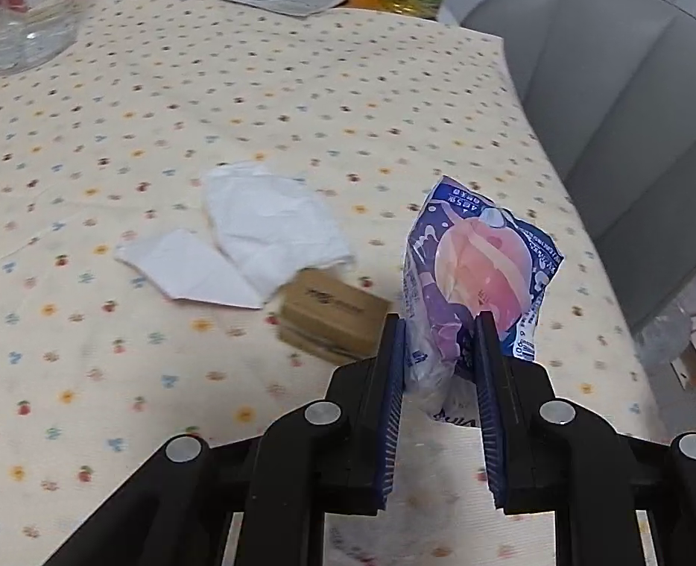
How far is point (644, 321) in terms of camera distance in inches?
18.89

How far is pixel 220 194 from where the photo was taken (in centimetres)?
23.9

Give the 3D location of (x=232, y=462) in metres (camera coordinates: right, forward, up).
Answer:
(-0.022, 0.078, -0.033)

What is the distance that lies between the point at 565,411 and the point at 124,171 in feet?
0.945

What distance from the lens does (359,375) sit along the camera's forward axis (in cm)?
9.7

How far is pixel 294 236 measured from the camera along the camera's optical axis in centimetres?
22.3

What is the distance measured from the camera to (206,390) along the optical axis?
0.201 metres

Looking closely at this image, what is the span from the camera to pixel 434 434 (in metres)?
0.202

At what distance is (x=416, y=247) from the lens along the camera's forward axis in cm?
13.1

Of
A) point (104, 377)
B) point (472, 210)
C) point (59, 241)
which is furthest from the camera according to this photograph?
point (59, 241)

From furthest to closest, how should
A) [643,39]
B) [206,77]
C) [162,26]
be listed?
[643,39] → [162,26] → [206,77]

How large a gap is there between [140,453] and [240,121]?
24.0 centimetres

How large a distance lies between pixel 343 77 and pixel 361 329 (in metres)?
0.275

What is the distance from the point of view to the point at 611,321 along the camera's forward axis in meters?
0.256

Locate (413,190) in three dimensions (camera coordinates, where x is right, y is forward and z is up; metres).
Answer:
(0.044, 0.304, 0.063)

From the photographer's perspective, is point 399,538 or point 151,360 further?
point 151,360

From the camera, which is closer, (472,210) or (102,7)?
(472,210)

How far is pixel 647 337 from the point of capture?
91.1 cm

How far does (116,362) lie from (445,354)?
0.161 m

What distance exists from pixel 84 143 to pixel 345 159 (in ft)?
0.640

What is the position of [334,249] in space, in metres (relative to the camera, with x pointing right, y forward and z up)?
(-0.006, 0.215, 0.016)

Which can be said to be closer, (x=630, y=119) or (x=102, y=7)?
(x=102, y=7)

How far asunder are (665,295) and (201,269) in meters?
0.491
